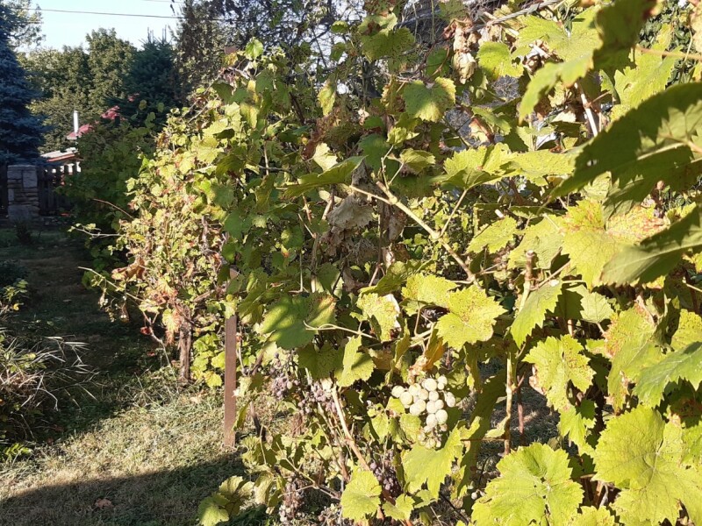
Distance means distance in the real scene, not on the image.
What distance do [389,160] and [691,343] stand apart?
800 millimetres

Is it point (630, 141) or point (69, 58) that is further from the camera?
point (69, 58)

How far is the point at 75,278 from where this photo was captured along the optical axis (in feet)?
27.1

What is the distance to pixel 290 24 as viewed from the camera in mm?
8836

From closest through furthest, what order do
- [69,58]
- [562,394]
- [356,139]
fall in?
[562,394], [356,139], [69,58]

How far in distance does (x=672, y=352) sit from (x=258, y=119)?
140cm

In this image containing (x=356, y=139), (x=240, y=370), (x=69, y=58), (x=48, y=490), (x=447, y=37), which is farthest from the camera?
(x=69, y=58)

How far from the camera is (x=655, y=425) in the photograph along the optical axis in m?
0.97

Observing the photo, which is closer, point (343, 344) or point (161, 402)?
point (343, 344)

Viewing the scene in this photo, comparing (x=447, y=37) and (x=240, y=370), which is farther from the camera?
(x=240, y=370)

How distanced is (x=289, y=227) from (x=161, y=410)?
116 inches

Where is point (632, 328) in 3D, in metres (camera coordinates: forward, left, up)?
(1.03, -0.46, -0.11)

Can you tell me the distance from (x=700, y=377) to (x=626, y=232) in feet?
0.94

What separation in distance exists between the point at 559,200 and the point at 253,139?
962 mm

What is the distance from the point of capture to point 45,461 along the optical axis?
3863mm

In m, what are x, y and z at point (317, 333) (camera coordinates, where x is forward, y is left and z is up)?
(1.54, 0.08, -0.17)

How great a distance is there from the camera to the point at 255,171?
6.79 feet

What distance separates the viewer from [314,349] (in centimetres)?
162

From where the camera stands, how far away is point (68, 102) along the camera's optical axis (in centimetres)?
3841

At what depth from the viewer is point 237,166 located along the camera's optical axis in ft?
6.30

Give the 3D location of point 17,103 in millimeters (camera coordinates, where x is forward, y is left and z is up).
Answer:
(18953, 9929, 4749)

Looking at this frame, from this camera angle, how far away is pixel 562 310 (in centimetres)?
119

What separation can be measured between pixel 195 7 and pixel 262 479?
42.1 ft
